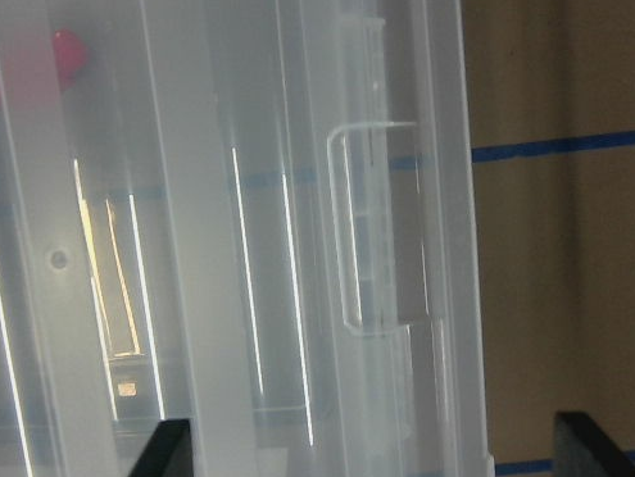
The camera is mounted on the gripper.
From the camera, how far is the point at (x=538, y=127) (mm)? Digits only.
Answer: 409
Could you estimate how far the point at (x=633, y=278) is from the camera (mm)? Digits only.
Answer: 428
Quick check: how far is the point at (x=488, y=221) from the point at (x=633, y=278) (mm)? Digits only.
Answer: 114
I'd like the distance from the camera to the point at (x=506, y=75). I need it in mm. Digits only.
Answer: 402
How far back from the lens is the point at (x=550, y=272) (mm)? Digits only.
Answer: 428
